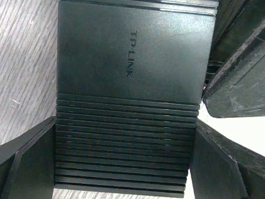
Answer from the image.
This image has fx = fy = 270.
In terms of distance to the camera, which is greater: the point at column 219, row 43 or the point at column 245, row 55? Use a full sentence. Ranking the point at column 219, row 43 and the point at column 245, row 55 by depth, the farther comes out as the point at column 219, row 43.
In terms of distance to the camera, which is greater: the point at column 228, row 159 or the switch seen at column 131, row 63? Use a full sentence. Ranking the point at column 228, row 159 and the switch seen at column 131, row 63 by depth, the farther comes out as the switch seen at column 131, row 63.
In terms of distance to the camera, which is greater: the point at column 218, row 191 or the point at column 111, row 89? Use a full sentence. Ranking the point at column 218, row 191 and the point at column 111, row 89 by depth, the farther comes out as the point at column 111, row 89.
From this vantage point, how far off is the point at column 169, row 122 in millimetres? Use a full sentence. Seen from the camera, the point at column 169, row 122 lies at a depth of 124 mm.
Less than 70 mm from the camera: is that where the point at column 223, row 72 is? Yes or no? No.
